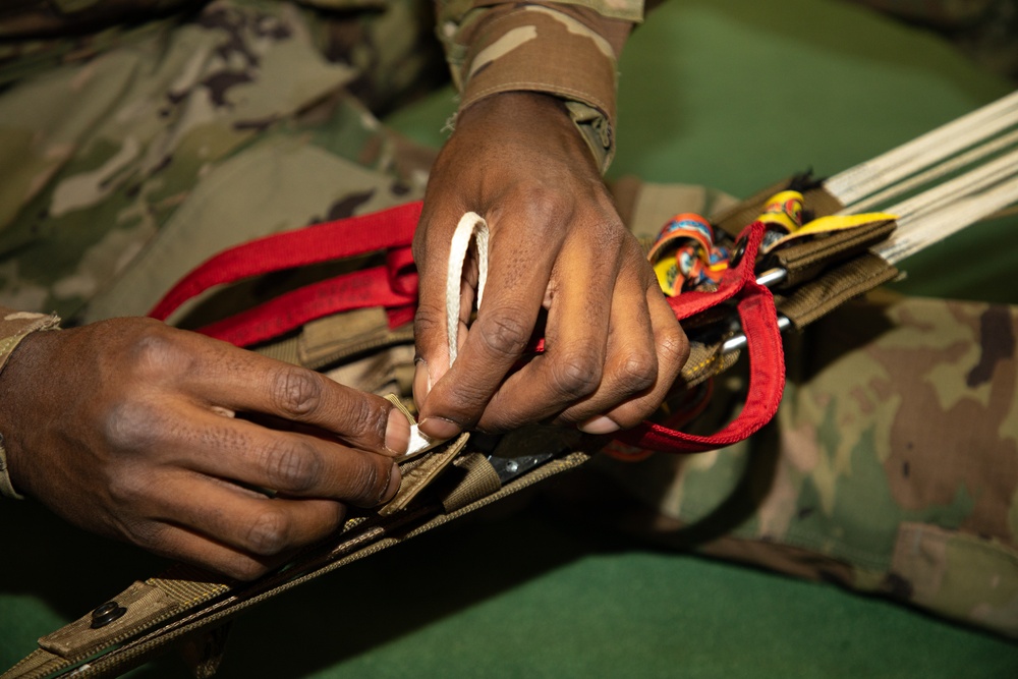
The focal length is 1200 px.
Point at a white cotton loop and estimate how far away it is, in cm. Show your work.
Location: (456, 271)
Edges: (450, 364), (474, 212)
Size in pixels = sqrt((474 - 450)^2 + (364 - 212)^2) = 154 px
True size: about 5.8 cm
Distance = focal length * true size / size in pixels = 1200 * 5.8 / 154 = 45.2 cm
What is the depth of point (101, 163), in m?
0.663
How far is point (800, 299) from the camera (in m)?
0.524
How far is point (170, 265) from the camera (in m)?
0.644
